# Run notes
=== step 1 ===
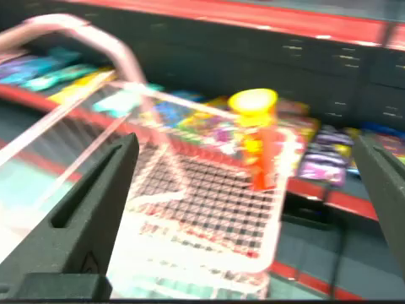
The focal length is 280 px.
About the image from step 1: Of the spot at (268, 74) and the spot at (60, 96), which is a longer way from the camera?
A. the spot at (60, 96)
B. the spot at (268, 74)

A

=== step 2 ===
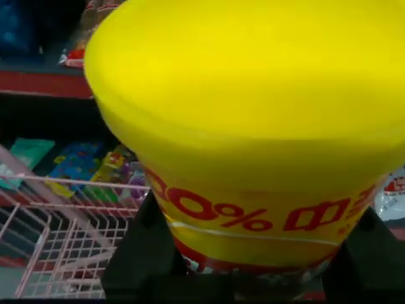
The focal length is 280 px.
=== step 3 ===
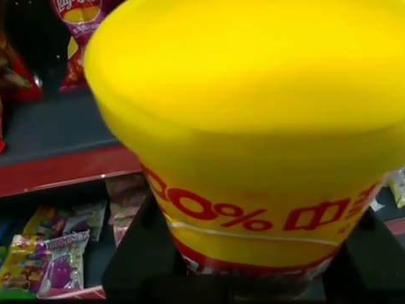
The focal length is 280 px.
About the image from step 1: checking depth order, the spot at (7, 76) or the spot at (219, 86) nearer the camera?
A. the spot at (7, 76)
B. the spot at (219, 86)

B

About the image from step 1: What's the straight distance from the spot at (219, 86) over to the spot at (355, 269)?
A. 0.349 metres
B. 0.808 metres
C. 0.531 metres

B

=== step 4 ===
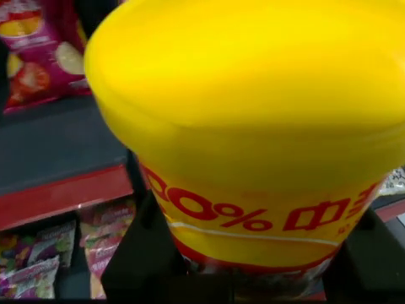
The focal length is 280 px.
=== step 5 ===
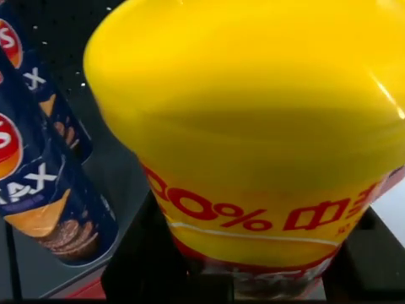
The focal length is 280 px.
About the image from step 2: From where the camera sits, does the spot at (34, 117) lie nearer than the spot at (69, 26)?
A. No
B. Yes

A

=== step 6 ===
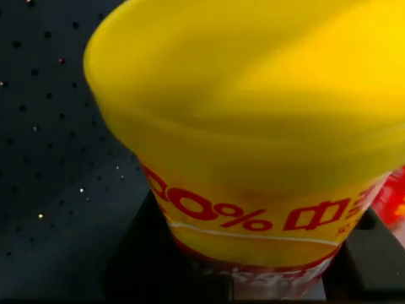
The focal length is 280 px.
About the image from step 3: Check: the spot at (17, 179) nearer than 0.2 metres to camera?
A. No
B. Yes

A

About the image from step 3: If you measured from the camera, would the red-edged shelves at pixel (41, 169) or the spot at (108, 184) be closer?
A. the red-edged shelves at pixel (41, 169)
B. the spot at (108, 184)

A

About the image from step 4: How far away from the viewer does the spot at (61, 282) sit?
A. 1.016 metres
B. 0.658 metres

B

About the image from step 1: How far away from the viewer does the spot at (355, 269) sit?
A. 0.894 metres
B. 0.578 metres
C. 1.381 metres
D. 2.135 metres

A

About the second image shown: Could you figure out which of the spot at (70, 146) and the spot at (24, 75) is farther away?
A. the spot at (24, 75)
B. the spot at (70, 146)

B

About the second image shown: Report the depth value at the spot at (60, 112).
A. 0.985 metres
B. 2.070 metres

A

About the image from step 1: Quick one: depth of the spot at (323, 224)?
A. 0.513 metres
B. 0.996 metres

B

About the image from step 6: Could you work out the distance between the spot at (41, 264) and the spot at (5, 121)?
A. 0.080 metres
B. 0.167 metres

B

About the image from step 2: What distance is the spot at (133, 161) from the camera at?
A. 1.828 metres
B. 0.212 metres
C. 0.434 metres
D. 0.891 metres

D

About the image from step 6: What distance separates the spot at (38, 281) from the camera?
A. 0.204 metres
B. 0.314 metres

B

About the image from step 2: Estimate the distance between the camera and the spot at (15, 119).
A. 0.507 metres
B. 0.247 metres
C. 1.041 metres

C

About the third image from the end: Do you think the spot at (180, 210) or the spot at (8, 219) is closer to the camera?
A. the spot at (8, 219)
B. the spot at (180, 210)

B

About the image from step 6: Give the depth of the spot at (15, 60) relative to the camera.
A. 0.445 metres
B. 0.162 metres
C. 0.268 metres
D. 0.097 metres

C

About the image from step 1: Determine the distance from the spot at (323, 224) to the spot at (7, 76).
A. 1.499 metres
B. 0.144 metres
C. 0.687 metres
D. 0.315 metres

A

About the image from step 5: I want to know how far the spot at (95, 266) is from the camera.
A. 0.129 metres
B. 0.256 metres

B

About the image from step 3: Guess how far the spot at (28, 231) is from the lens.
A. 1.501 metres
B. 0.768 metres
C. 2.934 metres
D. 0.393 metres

B

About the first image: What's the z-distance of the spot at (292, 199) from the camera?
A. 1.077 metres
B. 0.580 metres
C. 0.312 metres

A

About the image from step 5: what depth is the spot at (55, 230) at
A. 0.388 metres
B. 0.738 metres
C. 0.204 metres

C

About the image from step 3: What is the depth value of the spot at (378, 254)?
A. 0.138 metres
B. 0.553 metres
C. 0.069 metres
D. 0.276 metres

C

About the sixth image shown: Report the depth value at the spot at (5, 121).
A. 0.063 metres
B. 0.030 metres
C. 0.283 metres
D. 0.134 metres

C

